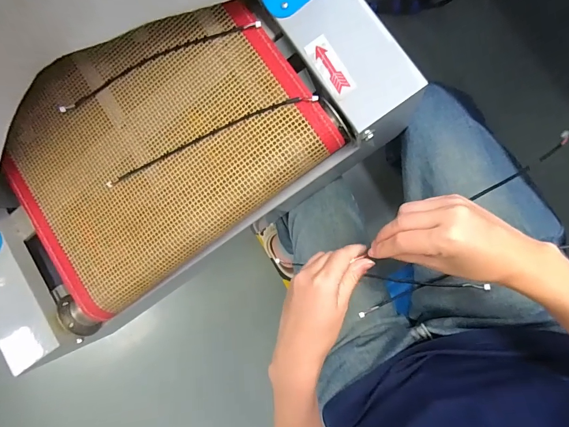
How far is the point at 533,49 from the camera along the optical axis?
883 millimetres

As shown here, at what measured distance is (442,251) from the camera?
0.866 ft

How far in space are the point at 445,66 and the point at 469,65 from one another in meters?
0.059

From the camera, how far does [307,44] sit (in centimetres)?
38.1

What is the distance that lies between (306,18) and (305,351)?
343 mm

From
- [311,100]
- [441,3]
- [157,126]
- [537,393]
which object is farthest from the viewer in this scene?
[441,3]

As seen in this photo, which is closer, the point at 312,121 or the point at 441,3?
the point at 312,121

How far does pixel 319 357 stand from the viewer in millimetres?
304

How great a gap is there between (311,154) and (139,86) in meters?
0.238

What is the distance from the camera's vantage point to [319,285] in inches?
11.74

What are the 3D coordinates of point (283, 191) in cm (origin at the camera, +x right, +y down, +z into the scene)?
(-0.2, -2.7, 43.5)

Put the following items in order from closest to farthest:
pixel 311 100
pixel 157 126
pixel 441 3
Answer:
pixel 311 100
pixel 157 126
pixel 441 3

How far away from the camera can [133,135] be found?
0.440 m

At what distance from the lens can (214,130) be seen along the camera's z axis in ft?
1.362

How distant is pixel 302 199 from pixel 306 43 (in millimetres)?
245

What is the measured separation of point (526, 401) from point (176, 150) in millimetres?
425

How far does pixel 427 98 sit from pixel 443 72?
0.581 meters

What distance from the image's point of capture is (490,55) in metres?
0.924

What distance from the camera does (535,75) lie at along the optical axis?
89.7cm

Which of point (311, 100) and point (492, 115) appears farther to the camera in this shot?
point (492, 115)

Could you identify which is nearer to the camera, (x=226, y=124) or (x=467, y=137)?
(x=226, y=124)

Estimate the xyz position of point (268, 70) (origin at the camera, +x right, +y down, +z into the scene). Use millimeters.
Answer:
(-18, -164, 400)

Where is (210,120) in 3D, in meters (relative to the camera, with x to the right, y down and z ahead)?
(-0.089, -0.111, 0.419)
